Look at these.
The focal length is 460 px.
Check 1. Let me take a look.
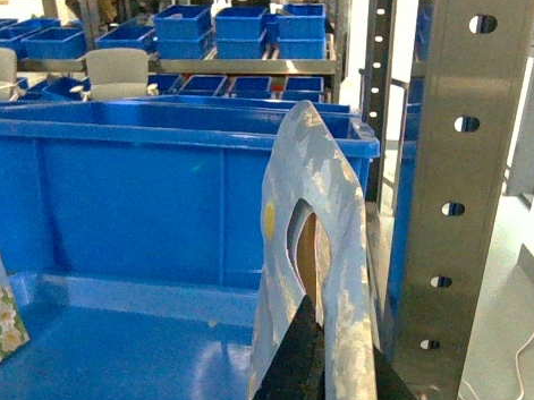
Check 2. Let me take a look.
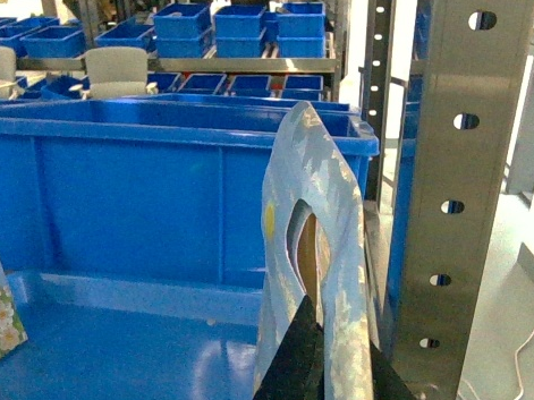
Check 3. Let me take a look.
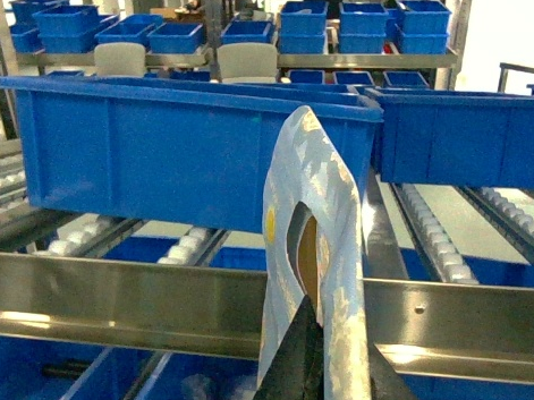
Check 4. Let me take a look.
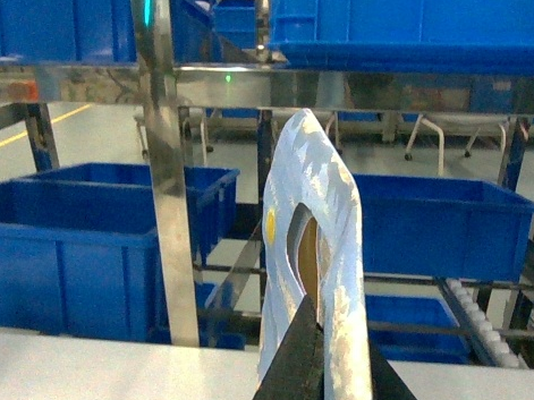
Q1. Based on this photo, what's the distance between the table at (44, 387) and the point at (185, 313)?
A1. approx 17.7 cm

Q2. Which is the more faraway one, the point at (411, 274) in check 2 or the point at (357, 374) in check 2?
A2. That's the point at (411, 274) in check 2.

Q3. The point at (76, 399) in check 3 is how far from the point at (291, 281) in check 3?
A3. 85.4 cm

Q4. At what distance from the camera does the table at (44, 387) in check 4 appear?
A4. That's 53.1 cm.

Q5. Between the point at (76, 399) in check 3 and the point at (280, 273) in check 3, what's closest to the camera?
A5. The closer one is the point at (280, 273) in check 3.

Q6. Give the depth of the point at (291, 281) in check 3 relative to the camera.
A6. Maybe 12.3 cm.

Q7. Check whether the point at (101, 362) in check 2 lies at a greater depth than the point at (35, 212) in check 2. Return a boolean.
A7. false

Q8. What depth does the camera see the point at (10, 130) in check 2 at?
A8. Somewhere near 44.6 cm.

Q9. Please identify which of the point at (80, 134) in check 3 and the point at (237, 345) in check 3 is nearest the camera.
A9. The closer one is the point at (237, 345) in check 3.

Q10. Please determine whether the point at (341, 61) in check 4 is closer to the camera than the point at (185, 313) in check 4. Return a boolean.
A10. true

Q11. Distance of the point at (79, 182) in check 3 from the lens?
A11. 60.4 cm.

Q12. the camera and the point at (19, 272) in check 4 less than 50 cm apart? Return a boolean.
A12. false

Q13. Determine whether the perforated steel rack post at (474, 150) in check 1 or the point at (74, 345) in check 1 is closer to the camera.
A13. That's the perforated steel rack post at (474, 150) in check 1.

